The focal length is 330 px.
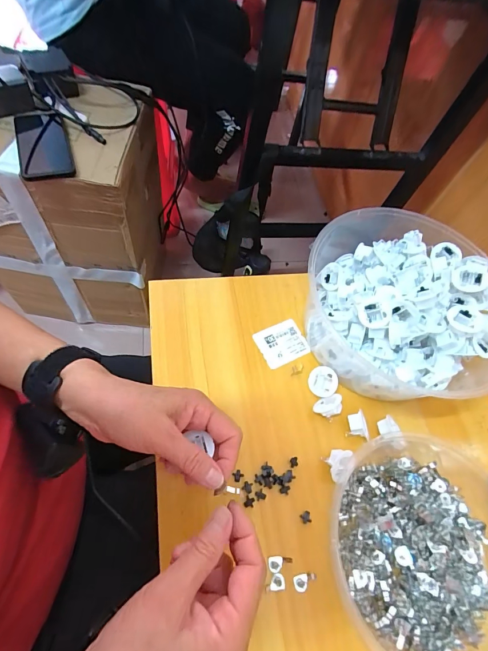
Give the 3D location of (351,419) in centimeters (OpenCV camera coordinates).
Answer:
(11.4, 9.9, 35.2)

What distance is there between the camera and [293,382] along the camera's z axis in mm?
376

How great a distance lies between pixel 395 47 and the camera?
0.56m

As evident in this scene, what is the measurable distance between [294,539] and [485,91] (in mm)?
710

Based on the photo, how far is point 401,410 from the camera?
1.256 feet

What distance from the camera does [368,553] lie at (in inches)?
11.91

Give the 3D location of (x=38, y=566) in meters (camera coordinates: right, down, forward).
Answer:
(-0.175, 0.204, 0.281)

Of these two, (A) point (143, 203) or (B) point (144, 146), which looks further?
(A) point (143, 203)

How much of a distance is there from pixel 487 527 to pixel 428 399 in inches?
5.14

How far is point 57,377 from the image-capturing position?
0.821ft

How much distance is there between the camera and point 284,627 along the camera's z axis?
27.9 cm

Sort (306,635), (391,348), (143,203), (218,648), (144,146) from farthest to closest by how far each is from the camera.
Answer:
(143,203) > (144,146) > (391,348) > (306,635) > (218,648)

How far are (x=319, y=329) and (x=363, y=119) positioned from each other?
3.541ft

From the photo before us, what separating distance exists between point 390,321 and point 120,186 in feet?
1.44

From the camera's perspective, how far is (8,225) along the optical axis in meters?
0.59

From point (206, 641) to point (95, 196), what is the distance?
55.7cm

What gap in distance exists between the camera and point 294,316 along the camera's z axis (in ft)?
1.37

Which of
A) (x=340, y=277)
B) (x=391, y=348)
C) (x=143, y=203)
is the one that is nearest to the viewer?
(x=391, y=348)

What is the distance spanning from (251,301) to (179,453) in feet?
0.75

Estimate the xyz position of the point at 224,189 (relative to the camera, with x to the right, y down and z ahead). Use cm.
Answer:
(-6.6, -45.6, 109.2)

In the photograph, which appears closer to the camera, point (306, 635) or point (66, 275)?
point (306, 635)

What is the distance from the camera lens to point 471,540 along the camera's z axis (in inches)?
12.72
